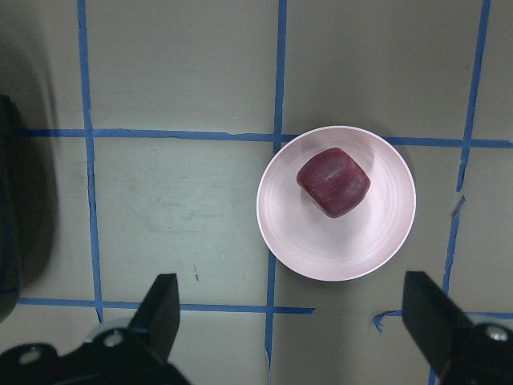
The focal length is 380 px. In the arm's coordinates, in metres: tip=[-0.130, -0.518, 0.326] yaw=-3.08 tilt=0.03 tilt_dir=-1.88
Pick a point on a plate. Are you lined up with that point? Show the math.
Plate: at (323, 248)
Going straight down, the gripper lands at: (275, 176)
Offset right in the picture ≈ 0.062 m
Offset up in the picture ≈ -0.099 m
Picture right, in the arm's axes = (cos(yaw), sin(yaw)) = (cos(-3.08), sin(-3.08)) = (-0.998, -0.062)
Picture up, in the arm's axes = (-sin(yaw), cos(yaw)) = (0.062, -0.998)
Move = offset right · picture right + offset up · picture up = 0.062 · (-0.998, -0.062) + (-0.099) · (0.062, -0.998) = (-0.068, 0.095) m
Goal = tip + move = (-0.130, -0.518) + (-0.068, 0.095) = (-0.198, -0.423) m
Length of the move = √((-0.068)² + 0.095²) = 0.117 m
Lined up (within 0.02 m)? 0.117 ≥ 0.02, so no
